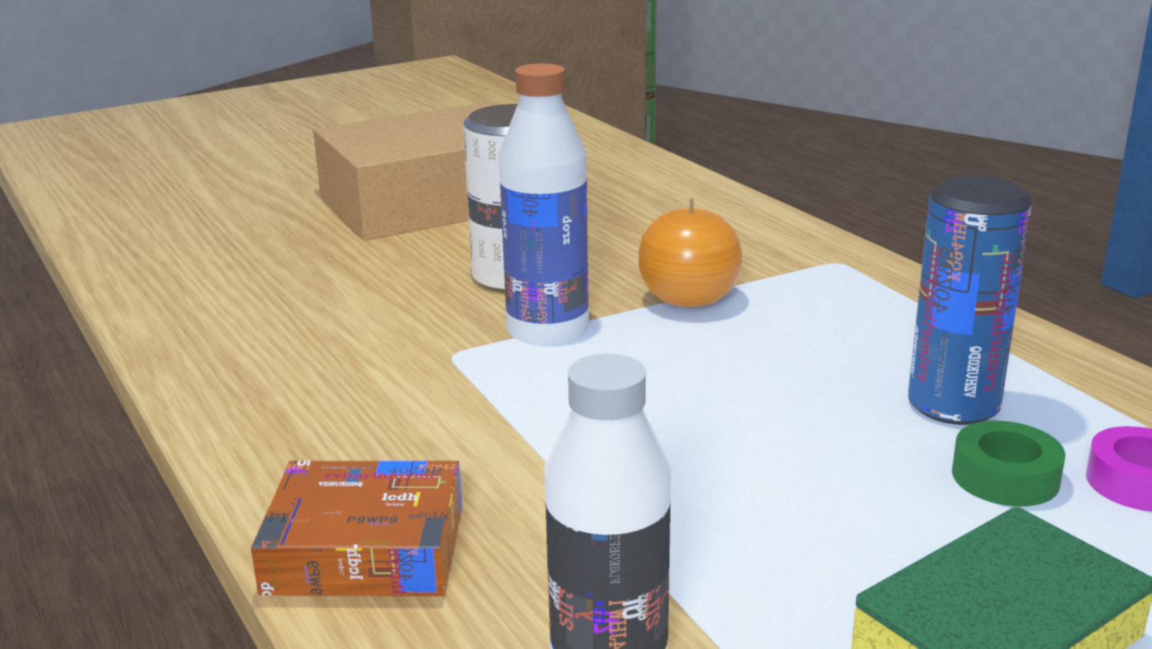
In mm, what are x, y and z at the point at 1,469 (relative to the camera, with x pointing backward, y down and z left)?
(-2072, 242, 956)

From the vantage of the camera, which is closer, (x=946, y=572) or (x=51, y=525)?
(x=946, y=572)

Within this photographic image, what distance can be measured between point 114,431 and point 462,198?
1.398 m

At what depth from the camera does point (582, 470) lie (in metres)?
0.474

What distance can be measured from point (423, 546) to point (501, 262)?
341 mm

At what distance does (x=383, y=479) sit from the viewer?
62.0cm

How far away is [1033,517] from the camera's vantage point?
22.64 inches

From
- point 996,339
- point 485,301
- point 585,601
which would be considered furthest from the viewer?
point 485,301

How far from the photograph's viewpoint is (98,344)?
33.14 inches

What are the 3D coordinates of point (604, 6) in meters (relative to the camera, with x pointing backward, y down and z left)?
(-2.034, -0.519, -0.046)

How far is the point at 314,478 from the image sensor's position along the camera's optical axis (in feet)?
2.039

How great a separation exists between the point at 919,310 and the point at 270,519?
372mm

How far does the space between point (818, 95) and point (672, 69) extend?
20.88 inches

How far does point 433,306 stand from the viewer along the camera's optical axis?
2.861ft

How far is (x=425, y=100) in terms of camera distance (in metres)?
1.354

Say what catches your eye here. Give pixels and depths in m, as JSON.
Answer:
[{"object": "bottle", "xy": [608, 514], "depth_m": 0.474}, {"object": "box", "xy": [360, 529], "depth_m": 0.582}]

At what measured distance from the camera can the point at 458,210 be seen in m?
1.014

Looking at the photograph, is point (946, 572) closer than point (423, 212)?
Yes
